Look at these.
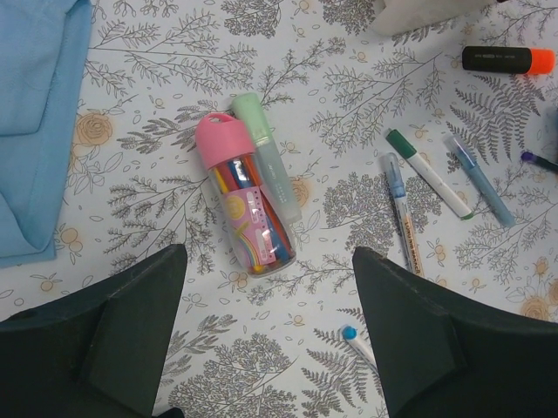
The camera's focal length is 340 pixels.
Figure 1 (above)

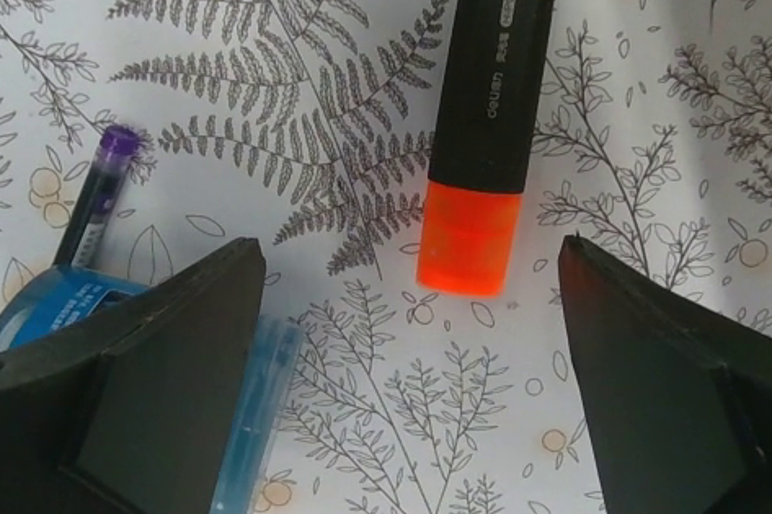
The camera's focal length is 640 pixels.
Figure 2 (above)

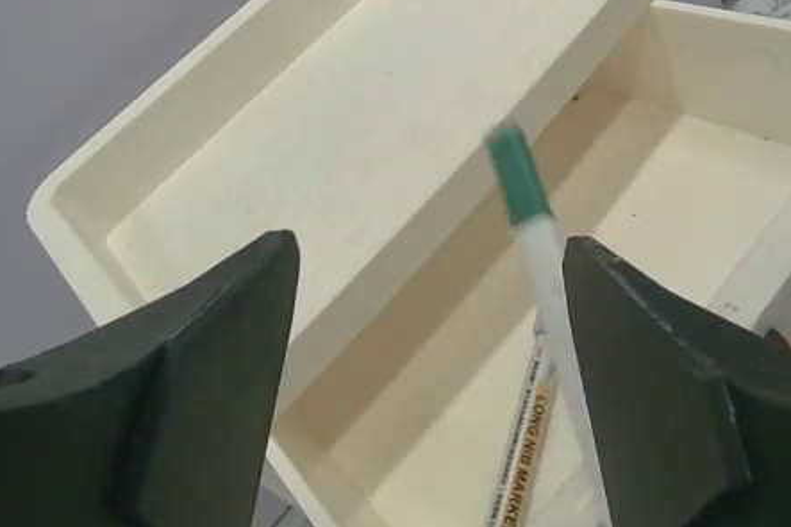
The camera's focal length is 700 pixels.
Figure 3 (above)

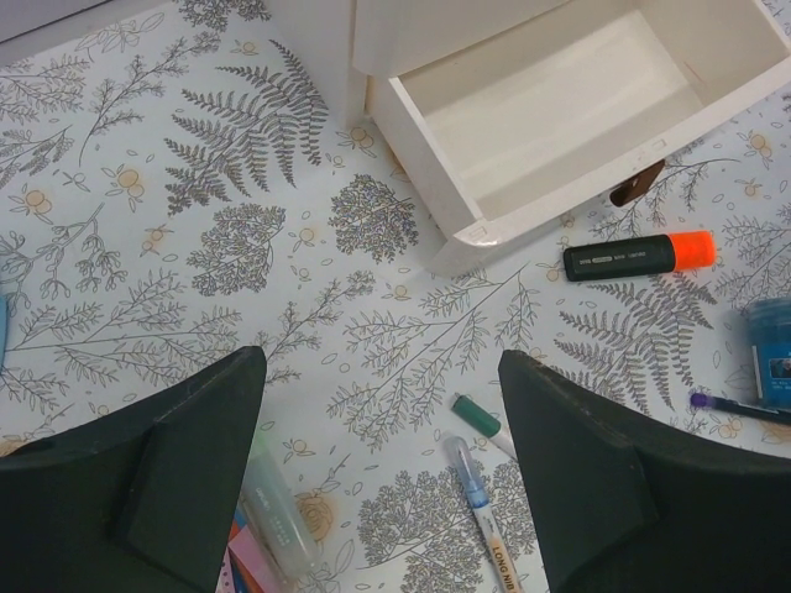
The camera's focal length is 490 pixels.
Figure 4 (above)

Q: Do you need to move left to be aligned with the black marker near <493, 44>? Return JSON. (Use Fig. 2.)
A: {"result": false}
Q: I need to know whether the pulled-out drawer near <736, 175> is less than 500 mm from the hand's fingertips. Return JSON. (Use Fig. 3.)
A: {"result": true}
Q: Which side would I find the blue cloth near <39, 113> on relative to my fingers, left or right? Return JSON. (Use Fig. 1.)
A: {"result": "left"}
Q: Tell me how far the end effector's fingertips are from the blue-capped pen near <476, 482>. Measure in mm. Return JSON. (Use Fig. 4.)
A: {"result_mm": 180}
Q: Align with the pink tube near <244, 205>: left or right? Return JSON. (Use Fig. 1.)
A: {"result": "left"}
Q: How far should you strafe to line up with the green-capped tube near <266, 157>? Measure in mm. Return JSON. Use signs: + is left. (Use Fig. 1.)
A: {"left_mm": 4}
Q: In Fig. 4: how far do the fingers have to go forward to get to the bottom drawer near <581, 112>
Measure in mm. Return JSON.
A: {"result_mm": 249}
